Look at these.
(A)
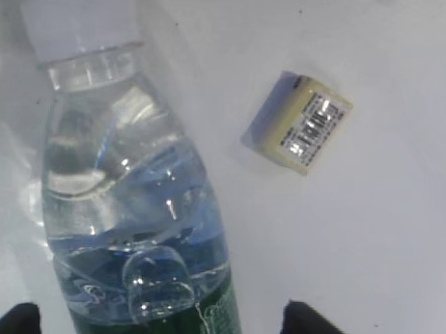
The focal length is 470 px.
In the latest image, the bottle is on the left.
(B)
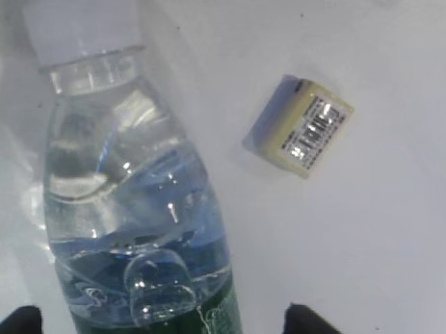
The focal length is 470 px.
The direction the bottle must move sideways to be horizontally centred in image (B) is right.
